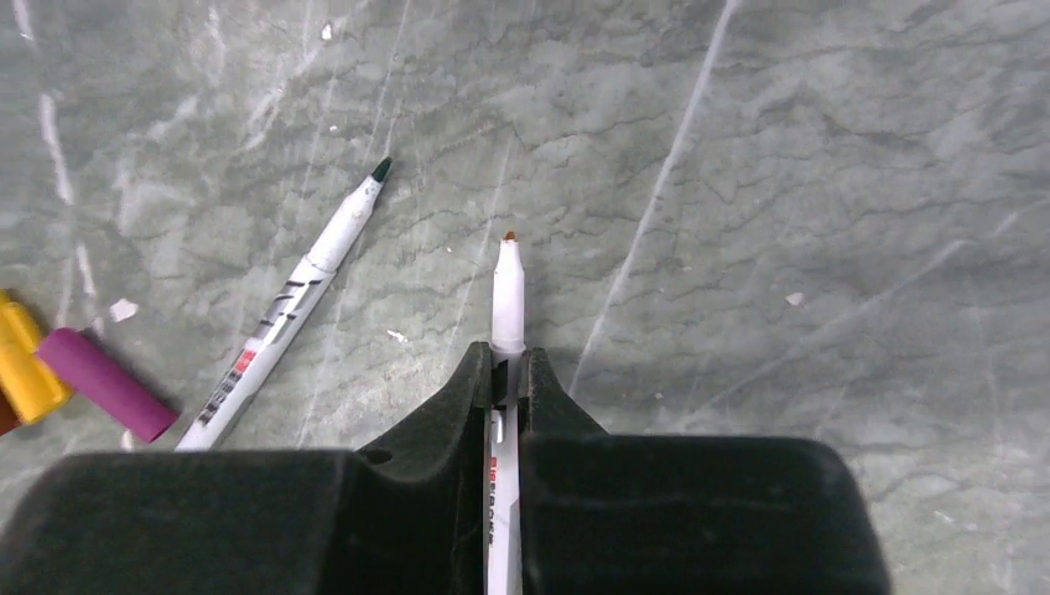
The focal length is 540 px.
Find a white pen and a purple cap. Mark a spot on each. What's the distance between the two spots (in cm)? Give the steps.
White pen: pixel (311, 278), depth: about 15.0 cm
Purple cap: pixel (78, 362), depth: about 16.0 cm
Gap in the image plane: about 7.9 cm
Depth gap = 16.0 - 15.0 = 1.0 cm
Total distance = sqrt(gap in the image plane^2 + depth gap^2) = sqrt(7.9^2 + 1.0^2) = 8.0 cm
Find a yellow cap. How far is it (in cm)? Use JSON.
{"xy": [37, 393], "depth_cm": 16.2}
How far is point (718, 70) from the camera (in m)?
0.141
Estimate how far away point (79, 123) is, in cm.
15.2
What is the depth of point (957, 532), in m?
0.168
